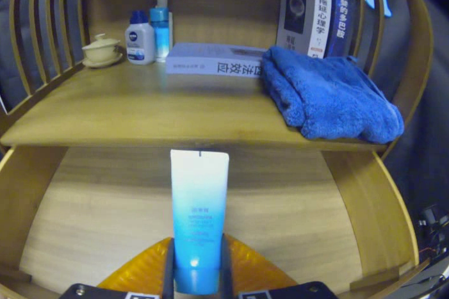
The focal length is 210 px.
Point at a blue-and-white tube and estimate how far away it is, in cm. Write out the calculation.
Location: (198, 205)
Opposite edges: (172, 221), (223, 224)
Span in the image = √((223 - 172)² + (224 - 221)²) = 51 px
Physical span ≈ 3.2 cm
Depth = focal length · physical span / span in the image = 210 · 3.2 / 51 = 13.2 cm
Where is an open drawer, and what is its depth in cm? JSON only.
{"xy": [91, 223], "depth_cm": 24.2}
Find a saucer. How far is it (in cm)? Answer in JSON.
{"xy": [103, 64], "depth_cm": 35.7}
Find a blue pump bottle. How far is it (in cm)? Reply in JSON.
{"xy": [160, 25], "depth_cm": 32.6}
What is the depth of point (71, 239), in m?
0.221
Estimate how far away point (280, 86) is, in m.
0.207
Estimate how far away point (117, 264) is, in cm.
20.6
